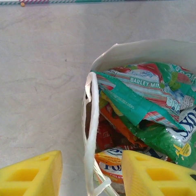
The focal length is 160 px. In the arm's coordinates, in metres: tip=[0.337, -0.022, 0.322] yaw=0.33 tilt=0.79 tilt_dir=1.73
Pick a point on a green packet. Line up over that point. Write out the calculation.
Green packet: pixel (166, 141)
Where the gripper would land: (69, 154)
Gap right in the picture ≈ 0.098 m
Gap up in the picture ≈ 0.015 m
Picture right, in the arm's axes = (cos(yaw), sin(yaw)) = (cos(0.33), sin(0.33)) = (0.946, 0.324)
Picture up, in the arm's axes = (-sin(yaw), cos(yaw)) = (-0.324, 0.946)
Move = gap right × picture right + gap up × picture up = 0.098 × (0.946, 0.324) + 0.015 × (-0.324, 0.946) = (0.088, 0.046) m
Goal = tip + move = (0.337, -0.022) + (0.088, 0.046) = (0.425, 0.024) m
Length of the move = √(0.088² + 0.046²) = 0.099 m
Lined up before moving (within 0.02 m)? 0.099 ≥ 0.02, so no
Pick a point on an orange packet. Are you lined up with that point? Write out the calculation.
Orange packet: pixel (110, 165)
Where the gripper would land: (69, 154)
Gap right in the picture ≈ 0.038 m
Gap up in the picture ≈ -0.011 m
Picture right, in the arm's axes = (cos(yaw), sin(yaw)) = (cos(0.33), sin(0.33)) = (0.946, 0.324)
Picture up, in the arm's axes = (-sin(yaw), cos(yaw)) = (-0.324, 0.946)
Move = gap right × picture right + gap up × picture up = 0.038 × (0.946, 0.324) + (-0.011) × (-0.324, 0.946) = (0.040, 0.002) m
Goal = tip + move = (0.337, -0.022) + (0.040, 0.002) = (0.377, -0.020) m
Length of the move = √(0.040² + 0.002²) = 0.040 m
Lined up (within 0.02 m)? 0.040 ≥ 0.02, so no
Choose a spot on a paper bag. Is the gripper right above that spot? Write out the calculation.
Paper bag: pixel (146, 44)
Where the gripper would land: (69, 154)
Gap right in the picture ≈ 0.078 m
Gap up in the picture ≈ 0.129 m
Picture right, in the arm's axes = (cos(yaw), sin(yaw)) = (cos(0.33), sin(0.33)) = (0.946, 0.324)
Picture up, in the arm's axes = (-sin(yaw), cos(yaw)) = (-0.324, 0.946)
Move = gap right × picture right + gap up × picture up = 0.078 × (0.946, 0.324) + 0.129 × (-0.324, 0.946) = (0.032, 0.147) m
Goal = tip + move = (0.337, -0.022) + (0.032, 0.147) = (0.369, 0.125) m
Length of the move = √(0.032² + 0.147²) = 0.150 m
Lined up (within 0.02 m)? 0.150 ≥ 0.02, so no
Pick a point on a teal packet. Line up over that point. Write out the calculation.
Teal packet: pixel (142, 94)
Where the gripper would land: (69, 154)
Gap right in the picture ≈ 0.068 m
Gap up in the picture ≈ 0.066 m
Picture right, in the arm's axes = (cos(yaw), sin(yaw)) = (cos(0.33), sin(0.33)) = (0.946, 0.324)
Picture up, in the arm's axes = (-sin(yaw), cos(yaw)) = (-0.324, 0.946)
Move = gap right × picture right + gap up × picture up = 0.068 × (0.946, 0.324) + 0.066 × (-0.324, 0.946) = (0.043, 0.084) m
Goal = tip + move = (0.337, -0.022) + (0.043, 0.084) = (0.380, 0.062) m
Length of the move = √(0.043² + 0.084²) = 0.094 m
Lined up before moving (within 0.02 m)? 0.094 ≥ 0.02, so no
